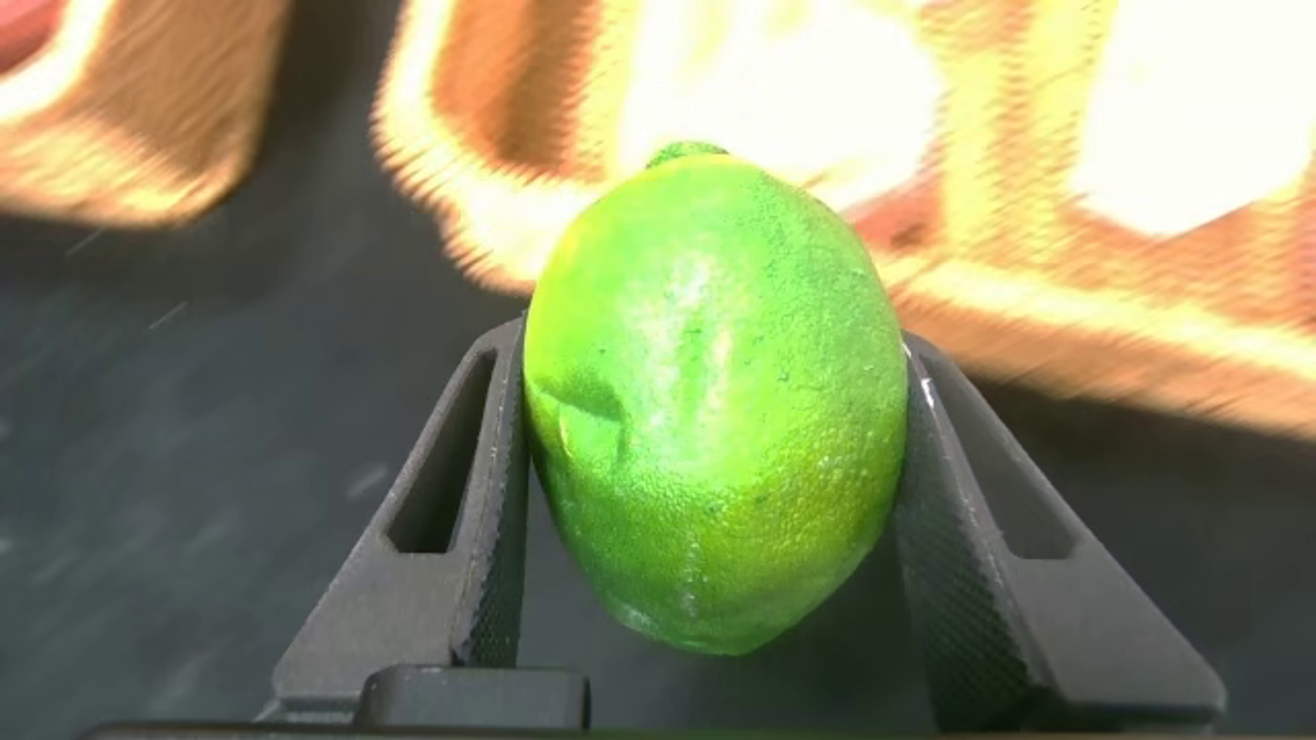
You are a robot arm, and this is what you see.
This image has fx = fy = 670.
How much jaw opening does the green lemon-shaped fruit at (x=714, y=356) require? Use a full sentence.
The breadth of the green lemon-shaped fruit at (x=714, y=356) is about 2.3 inches.

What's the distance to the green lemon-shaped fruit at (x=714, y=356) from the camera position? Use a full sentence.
Looking through the camera, the green lemon-shaped fruit at (x=714, y=356) is about 3.3 inches away.

